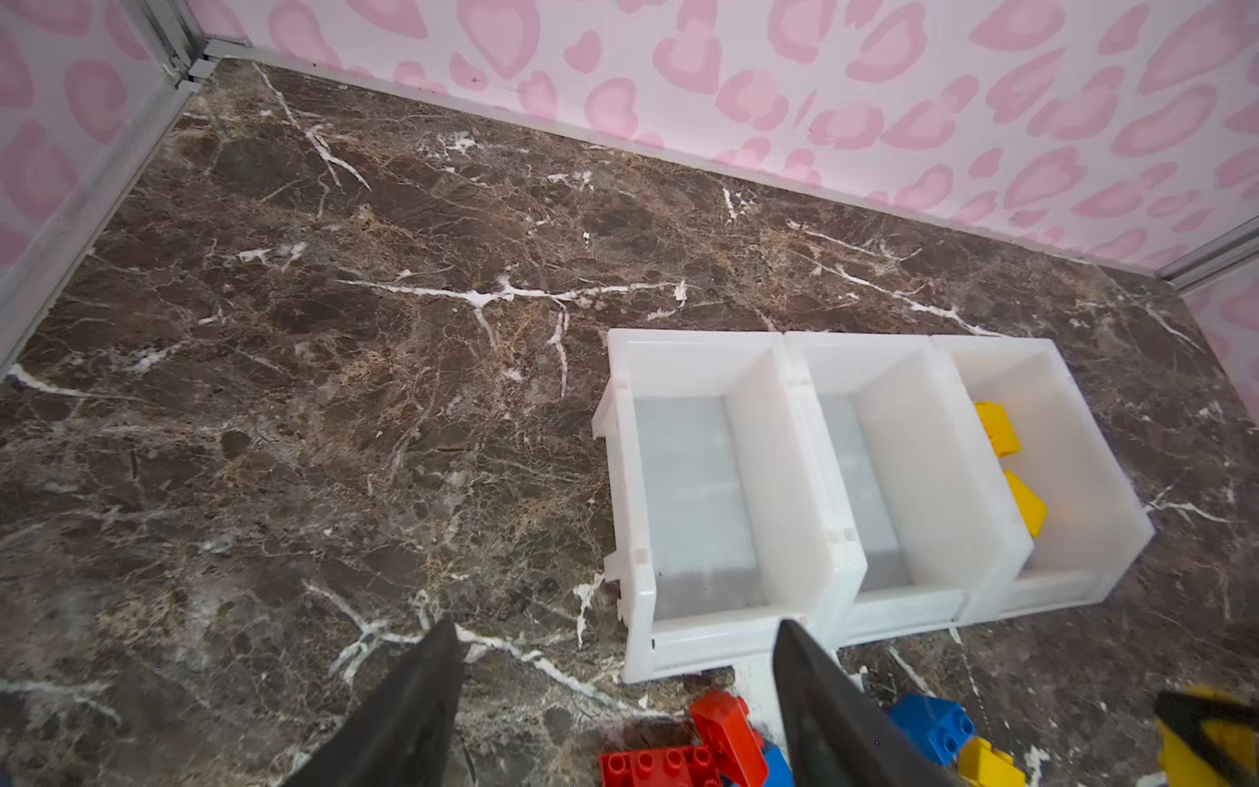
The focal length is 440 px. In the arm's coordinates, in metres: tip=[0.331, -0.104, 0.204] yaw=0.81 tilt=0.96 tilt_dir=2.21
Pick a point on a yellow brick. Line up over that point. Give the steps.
Yellow brick: at (1012, 446)
Going straight down, the gripper lands at: (540, 635)
Offset right in the picture ≈ 0.364 m
Offset up in the picture ≈ 0.125 m
Picture right, in the arm's axes = (cos(yaw), sin(yaw)) = (cos(0.81), sin(0.81)) = (0.689, 0.724)
Picture up, in the arm's axes = (-sin(yaw), cos(yaw)) = (-0.724, 0.689)
Move = offset right * picture right + offset up * picture up = 0.364 * (0.689, 0.724) + 0.125 * (-0.724, 0.689) = (0.160, 0.350) m
Goal = tip + move = (0.331, -0.104) + (0.160, 0.350) = (0.491, 0.246) m
Distance to move = sqrt(0.160^2 + 0.350^2) = 0.385 m
Already lined up (within 0.02 m)? 0.385 >= 0.02, so no
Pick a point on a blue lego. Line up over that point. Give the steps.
Blue lego: at (933, 723)
Going straight down, the gripper lands at: (540, 635)
Offset right in the picture ≈ 0.230 m
Offset up in the picture ≈ -0.043 m
Picture right, in the arm's axes = (cos(yaw), sin(yaw)) = (cos(0.81), sin(0.81)) = (0.689, 0.724)
Picture up, in the arm's axes = (-sin(yaw), cos(yaw)) = (-0.724, 0.689)
Move = offset right * picture right + offset up * picture up = 0.230 * (0.689, 0.724) + (-0.043) * (-0.724, 0.689) = (0.190, 0.137) m
Goal = tip + move = (0.331, -0.104) + (0.190, 0.137) = (0.521, 0.033) m
Distance to move = sqrt(0.190^2 + 0.137^2) = 0.234 m
Already lined up (within 0.02 m)? 0.234 >= 0.02, so no
